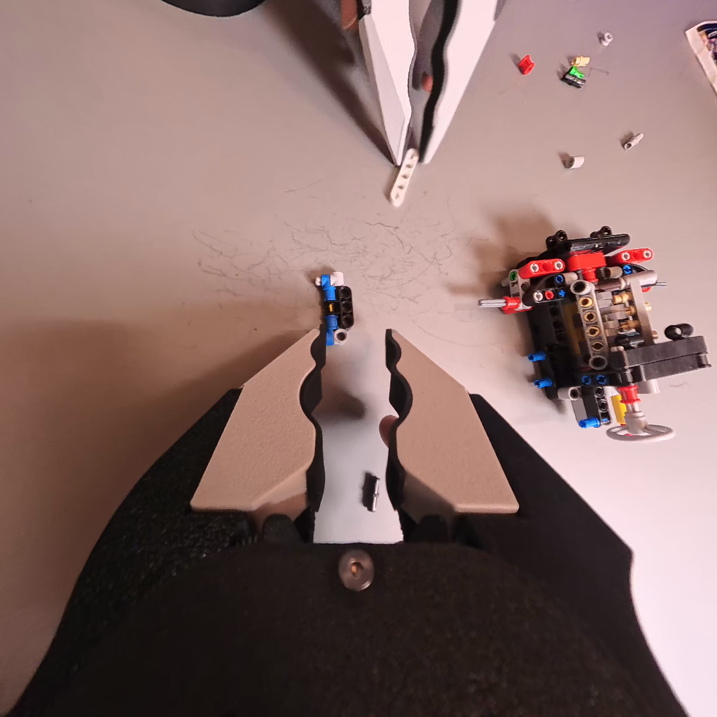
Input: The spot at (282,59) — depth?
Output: 7.2 in
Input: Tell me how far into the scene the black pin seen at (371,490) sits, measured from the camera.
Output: 6.2 in
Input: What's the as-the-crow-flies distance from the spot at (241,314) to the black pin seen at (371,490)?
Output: 4.5 in
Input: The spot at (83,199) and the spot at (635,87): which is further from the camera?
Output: the spot at (635,87)
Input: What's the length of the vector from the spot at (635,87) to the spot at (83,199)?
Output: 15.4 in
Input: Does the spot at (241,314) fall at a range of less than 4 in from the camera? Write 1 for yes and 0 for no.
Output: 0
